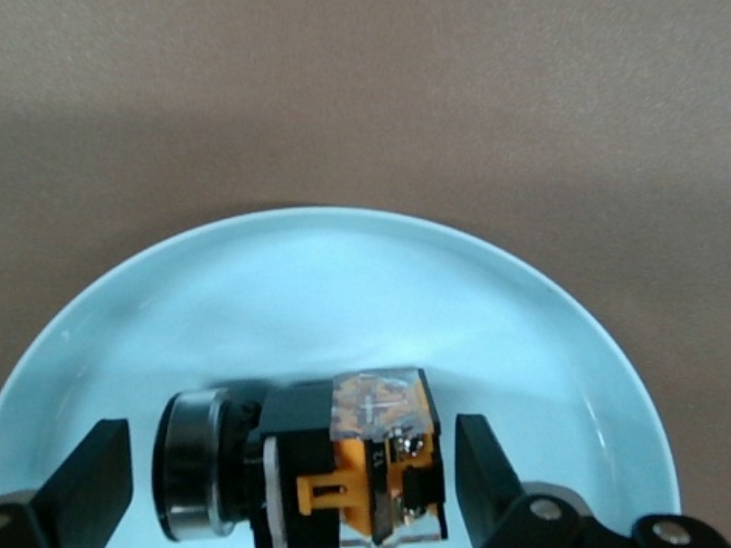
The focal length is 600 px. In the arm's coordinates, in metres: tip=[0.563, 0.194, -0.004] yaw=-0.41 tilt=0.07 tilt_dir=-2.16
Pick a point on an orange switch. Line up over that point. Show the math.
Orange switch: pixel (344, 462)
Where the gripper would land: (295, 433)
Gap right in the image ≈ 0.013 m
Gap up in the image ≈ 0.010 m, ignoring height (the point only appears below the landing spot because of the viewpoint)
Image right, in the arm's axes = (cos(yaw), sin(yaw)) = (cos(-0.41), sin(-0.41)) = (0.917, -0.399)
Image up, in the arm's axes = (-sin(yaw), cos(yaw)) = (0.399, 0.917)
Move = gap right × image right + gap up × image up = 0.013 × (0.917, -0.399) + 0.010 × (0.399, 0.917) = (0.016, 0.004) m
Target = tip + move = (0.563, 0.194) + (0.016, 0.004) = (0.579, 0.198) m
Length of the move = √(0.016² + 0.004²) = 0.016 m
Lined up to begin with (within 0.02 m)? 0.016 < 0.02, so yes
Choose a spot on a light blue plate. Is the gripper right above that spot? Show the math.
Light blue plate: pixel (344, 285)
Where the gripper would land: (295, 433)
Gap right in the image ≈ 0.014 m
Gap up in the image ≈ 0.041 m
Image right, in the arm's axes = (cos(yaw), sin(yaw)) = (cos(-0.41), sin(-0.41)) = (0.917, -0.399)
Image up, in the arm's axes = (-sin(yaw), cos(yaw)) = (0.399, 0.917)
Move = gap right × image right + gap up × image up = 0.014 × (0.917, -0.399) + 0.041 × (0.399, 0.917) = (0.029, 0.032) m
Target = tip + move = (0.563, 0.194) + (0.029, 0.032) = (0.592, 0.226) m
Length of the move = √(0.029² + 0.032²) = 0.043 m
Lined up (within 0.02 m)? 0.043 ≥ 0.02, so no
